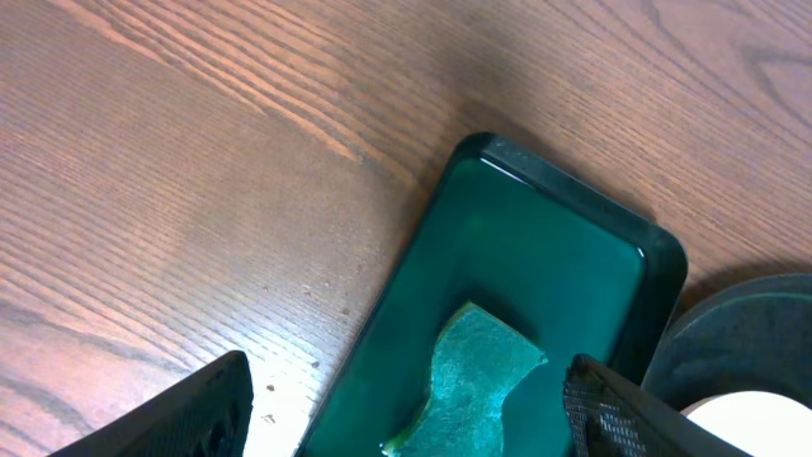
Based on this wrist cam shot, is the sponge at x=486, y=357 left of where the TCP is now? No
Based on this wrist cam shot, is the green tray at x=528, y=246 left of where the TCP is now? No
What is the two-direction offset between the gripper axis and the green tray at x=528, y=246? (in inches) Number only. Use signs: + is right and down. 3.5, 3.0
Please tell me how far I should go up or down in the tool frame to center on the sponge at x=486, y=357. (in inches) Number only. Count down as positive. 5.0
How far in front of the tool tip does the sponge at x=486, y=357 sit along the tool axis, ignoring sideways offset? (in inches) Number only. 5.5
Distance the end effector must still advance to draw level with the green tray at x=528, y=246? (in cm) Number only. 20.3
